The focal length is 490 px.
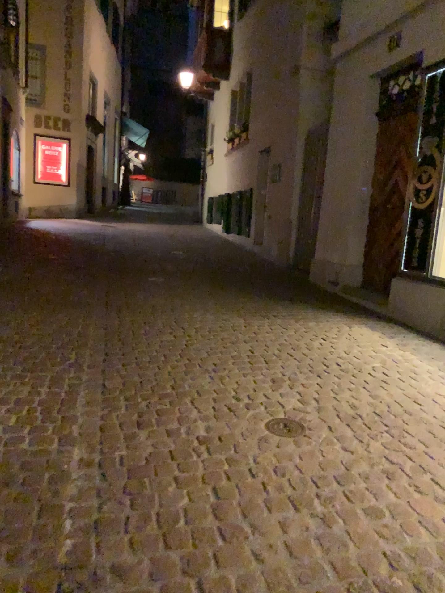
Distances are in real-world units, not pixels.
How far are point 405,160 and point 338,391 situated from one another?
2.73 meters

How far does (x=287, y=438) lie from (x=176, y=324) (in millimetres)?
1964

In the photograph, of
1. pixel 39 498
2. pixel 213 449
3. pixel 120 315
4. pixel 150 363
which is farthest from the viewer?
pixel 120 315

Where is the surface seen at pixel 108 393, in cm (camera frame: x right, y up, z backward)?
(-63, -58, -275)

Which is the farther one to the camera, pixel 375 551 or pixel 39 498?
pixel 39 498

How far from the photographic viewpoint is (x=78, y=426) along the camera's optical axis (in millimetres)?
2361

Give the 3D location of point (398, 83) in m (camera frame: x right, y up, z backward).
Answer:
(1.72, 2.01, -4.76)

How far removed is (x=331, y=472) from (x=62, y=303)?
3.17m

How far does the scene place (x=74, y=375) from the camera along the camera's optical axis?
2.96 metres

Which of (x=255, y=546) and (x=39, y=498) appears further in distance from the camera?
(x=39, y=498)

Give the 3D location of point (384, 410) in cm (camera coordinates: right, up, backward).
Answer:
(90, -66, -269)

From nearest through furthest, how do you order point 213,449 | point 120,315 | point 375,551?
1. point 375,551
2. point 213,449
3. point 120,315

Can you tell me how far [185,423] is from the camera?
2.44m

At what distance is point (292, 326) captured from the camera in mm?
4199

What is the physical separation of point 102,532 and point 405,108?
4.49m

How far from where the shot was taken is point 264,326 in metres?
4.16

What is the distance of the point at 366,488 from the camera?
1964 millimetres

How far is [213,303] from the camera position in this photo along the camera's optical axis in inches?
191

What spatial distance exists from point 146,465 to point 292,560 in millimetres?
745

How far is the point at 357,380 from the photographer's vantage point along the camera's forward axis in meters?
3.10

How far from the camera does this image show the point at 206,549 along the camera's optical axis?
161 cm

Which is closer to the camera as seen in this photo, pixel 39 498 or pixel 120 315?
pixel 39 498

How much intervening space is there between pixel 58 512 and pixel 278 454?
3.11ft
